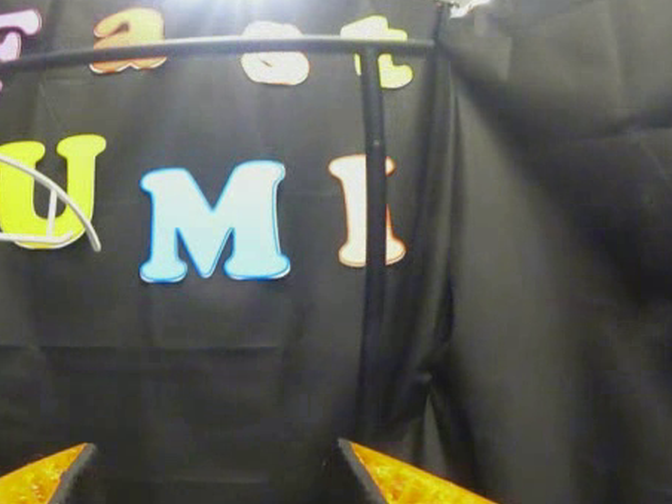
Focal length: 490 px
Input: need distance the surface at (37, 2) to the surface at (109, 439)
A: 277.0 cm
B: 138.1 cm
C: 68.9 cm
D: 555.6 cm
Output: B
Input: What's the range from the camera to the surface at (483, 170)?
A: 61.4 cm
B: 109.5 cm
Output: B
Input: How far is the surface at (167, 260) located from the surface at (483, 170)?
A: 77.5 cm
B: 125.9 cm
Output: A
Input: Find the depth of the surface at (37, 2).
A: 101.6 cm
B: 49.1 cm
Output: A
Input: What's the range from the camera to the surface at (289, 405)?
A: 103.7 cm
B: 220.3 cm
C: 48.8 cm
D: 23.0 cm
Output: A
Input: Let me know whether the surface at (109, 439) is farther from the camera than 42 cm.
A: No
B: Yes
Output: B
